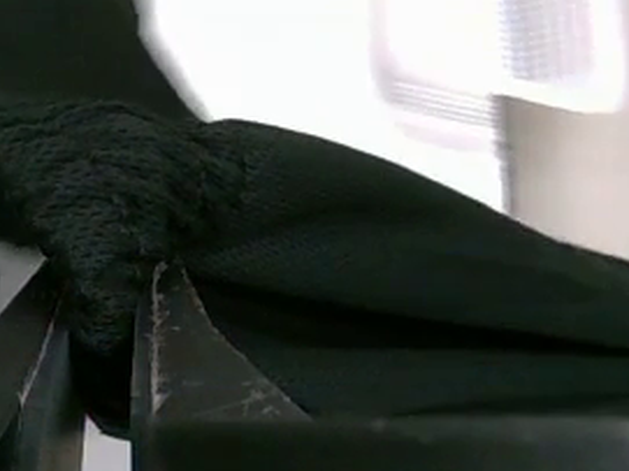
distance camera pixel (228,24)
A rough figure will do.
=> 0.74 m
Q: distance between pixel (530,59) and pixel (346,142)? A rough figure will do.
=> 0.27 m
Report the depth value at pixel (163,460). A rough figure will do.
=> 0.04 m
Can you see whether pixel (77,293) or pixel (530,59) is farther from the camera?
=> pixel (530,59)
